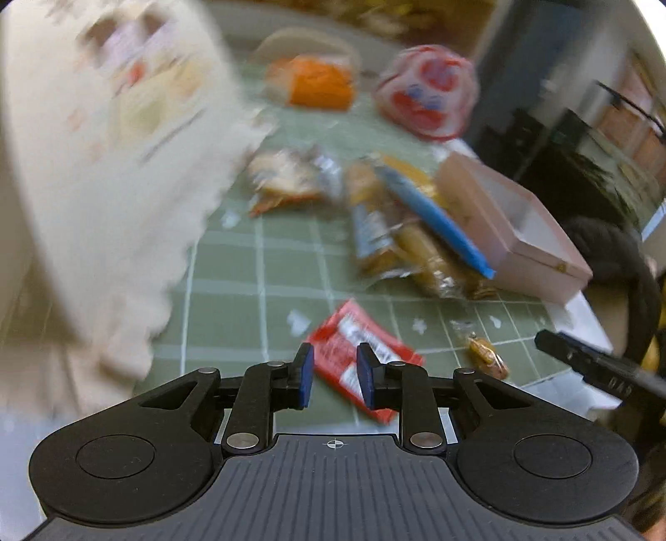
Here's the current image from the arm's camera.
Which is at less depth: the small orange-wrapped snack @ (487,358) or the point at (587,314)?
[A] the point at (587,314) [B] the small orange-wrapped snack @ (487,358)
B
Which is at less depth: the point at (308,265) or the red snack packet @ (334,341)?
[A] the point at (308,265) [B] the red snack packet @ (334,341)
B
Which is at less depth: the green checked tablecloth @ (258,300) or the point at (512,38)?
[A] the point at (512,38) [B] the green checked tablecloth @ (258,300)
B
Which is at less depth: the point at (429,83) or the point at (321,421)?
[A] the point at (321,421) [B] the point at (429,83)
A
Taking depth into account, what's the distance between the green checked tablecloth @ (258,300) and the small orange-wrapped snack @ (487,358)?
[A] 605 millimetres [B] 183 millimetres [C] 333 millimetres
B
Looking at this photo, what's the depth of the point at (559,277)?
[A] 323 millimetres [B] 525 millimetres
A
